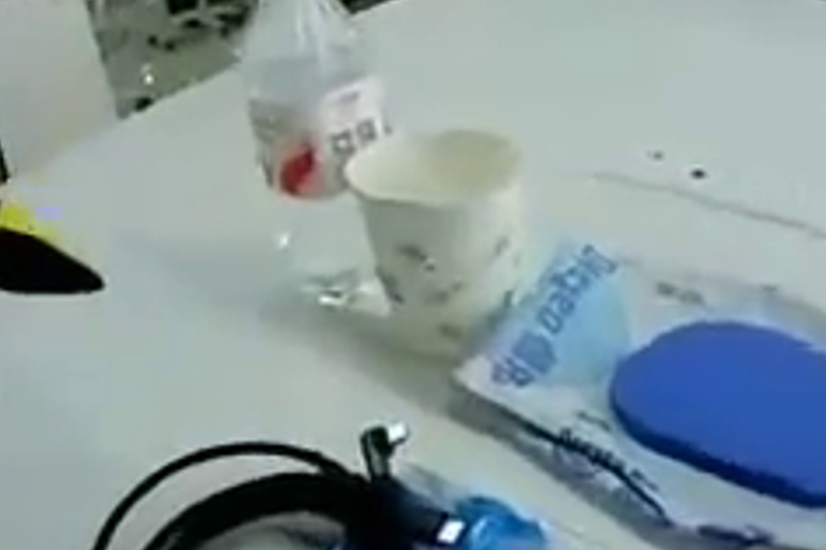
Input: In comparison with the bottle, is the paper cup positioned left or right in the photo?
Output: Right.
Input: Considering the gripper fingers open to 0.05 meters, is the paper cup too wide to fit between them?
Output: Yep.
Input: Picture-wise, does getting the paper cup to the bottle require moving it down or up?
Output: Up.
